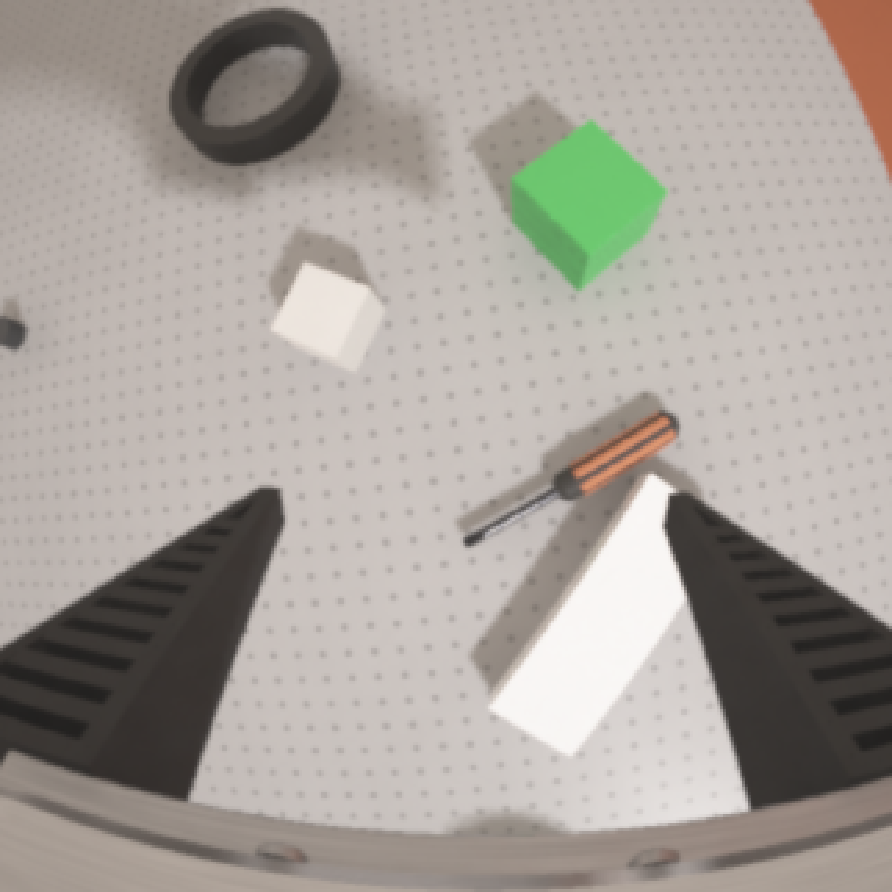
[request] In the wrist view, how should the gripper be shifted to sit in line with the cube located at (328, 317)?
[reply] Left by 0.063 m, then up by 0.003 m
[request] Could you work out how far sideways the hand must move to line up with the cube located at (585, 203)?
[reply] Right by 0.045 m
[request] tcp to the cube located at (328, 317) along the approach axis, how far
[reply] 0.144 m
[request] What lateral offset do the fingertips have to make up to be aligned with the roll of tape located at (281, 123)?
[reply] Left by 0.101 m
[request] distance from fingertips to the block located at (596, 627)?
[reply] 0.146 m
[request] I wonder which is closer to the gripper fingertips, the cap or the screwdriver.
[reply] The screwdriver
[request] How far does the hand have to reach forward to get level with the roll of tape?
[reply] 0.211 m
